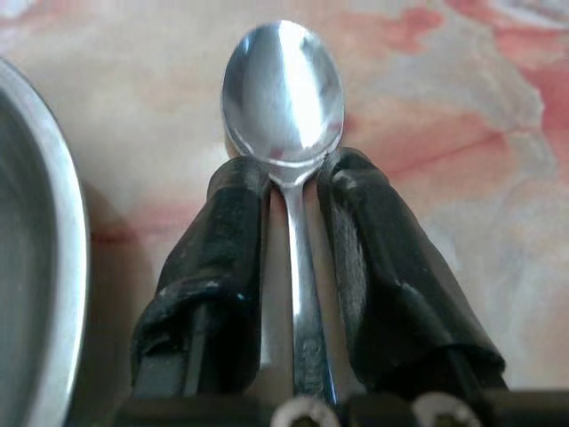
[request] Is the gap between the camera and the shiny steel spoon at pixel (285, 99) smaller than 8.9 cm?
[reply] No.
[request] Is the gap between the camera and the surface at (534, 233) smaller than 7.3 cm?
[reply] No.
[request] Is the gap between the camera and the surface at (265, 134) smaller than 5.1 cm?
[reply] No.
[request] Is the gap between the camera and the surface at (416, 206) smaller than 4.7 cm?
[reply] No.
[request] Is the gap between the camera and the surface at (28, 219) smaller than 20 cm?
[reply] Yes.
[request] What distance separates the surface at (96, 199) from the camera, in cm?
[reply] The depth is 10.3 cm.
